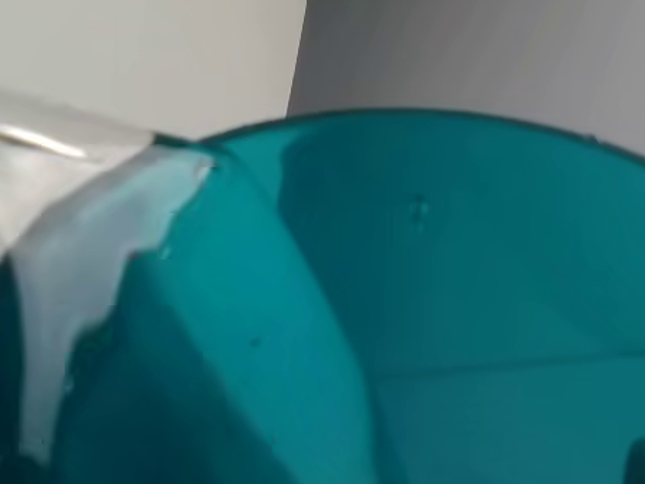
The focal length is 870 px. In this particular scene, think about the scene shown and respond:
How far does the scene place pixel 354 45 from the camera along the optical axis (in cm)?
56.8

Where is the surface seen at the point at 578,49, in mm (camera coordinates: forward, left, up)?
(517, -152, 114)

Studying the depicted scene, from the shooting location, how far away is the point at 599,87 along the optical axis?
50.7 cm

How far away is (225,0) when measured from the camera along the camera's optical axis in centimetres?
41.1

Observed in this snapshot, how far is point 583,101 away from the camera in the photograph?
1.667 feet

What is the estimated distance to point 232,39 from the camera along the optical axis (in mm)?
413

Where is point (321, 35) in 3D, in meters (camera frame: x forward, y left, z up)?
(0.579, 0.000, 0.136)

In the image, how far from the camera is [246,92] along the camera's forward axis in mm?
423

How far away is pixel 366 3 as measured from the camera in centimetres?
57.4

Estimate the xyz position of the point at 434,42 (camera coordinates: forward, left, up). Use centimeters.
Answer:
(55.0, -7.0, 12.6)

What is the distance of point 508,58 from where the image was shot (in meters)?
0.530

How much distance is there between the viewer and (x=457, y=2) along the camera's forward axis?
0.551 metres

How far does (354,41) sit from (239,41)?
162mm
